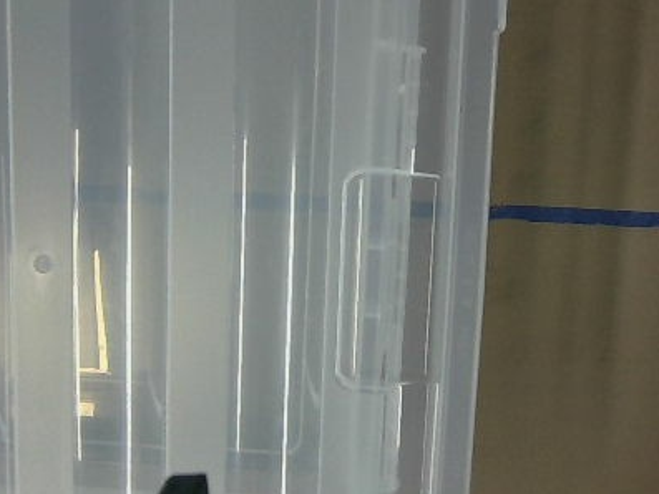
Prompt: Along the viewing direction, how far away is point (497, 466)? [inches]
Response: 19.5

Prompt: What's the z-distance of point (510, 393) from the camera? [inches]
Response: 19.2

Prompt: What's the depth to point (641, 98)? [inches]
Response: 17.6

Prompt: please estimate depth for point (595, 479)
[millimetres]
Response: 493

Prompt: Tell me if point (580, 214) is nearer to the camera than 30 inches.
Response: yep

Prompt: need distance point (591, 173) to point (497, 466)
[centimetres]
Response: 19.8

